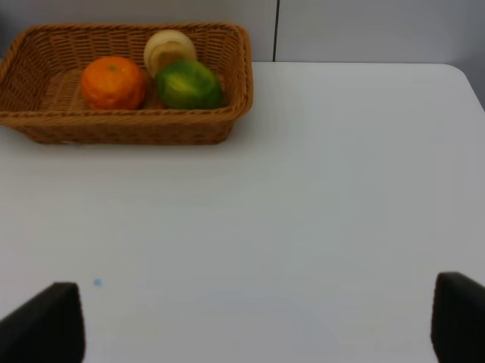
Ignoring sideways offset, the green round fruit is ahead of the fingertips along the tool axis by 42 cm.
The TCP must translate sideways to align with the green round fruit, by 6 cm to the left.
